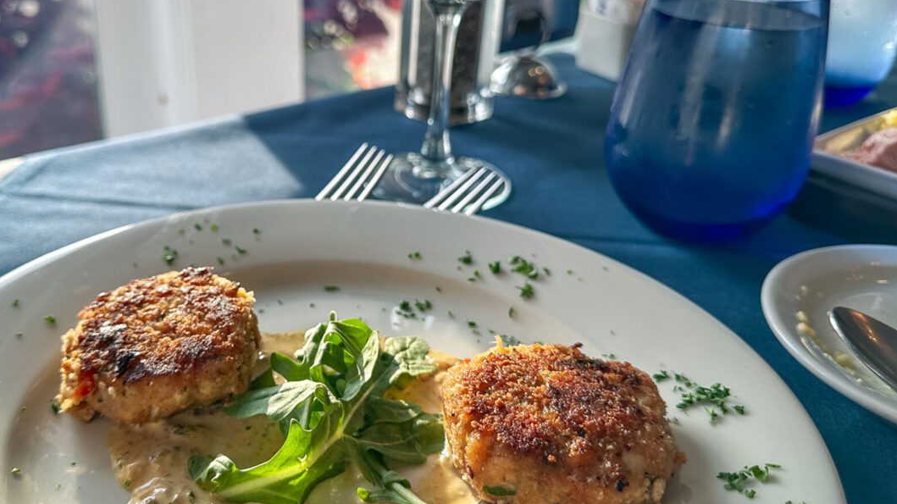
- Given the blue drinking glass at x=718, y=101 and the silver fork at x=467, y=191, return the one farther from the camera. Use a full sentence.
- Of the blue drinking glass at x=718, y=101 and the silver fork at x=467, y=191, the more remote from the camera is the silver fork.
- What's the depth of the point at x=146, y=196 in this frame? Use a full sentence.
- From the viewpoint of this photo, the point at x=146, y=196 is 51.7 cm away.
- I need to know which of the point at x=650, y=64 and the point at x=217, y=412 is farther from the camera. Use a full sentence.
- Between the point at x=650, y=64 and the point at x=217, y=412, the greater distance from the camera belongs to the point at x=650, y=64.
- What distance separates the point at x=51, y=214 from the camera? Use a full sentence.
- By my estimate, the point at x=51, y=214 is 49.5 cm from the camera.
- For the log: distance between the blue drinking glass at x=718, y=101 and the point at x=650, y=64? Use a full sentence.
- The point at x=650, y=64 lies at a distance from the blue drinking glass at x=718, y=101 of about 3.2 cm.
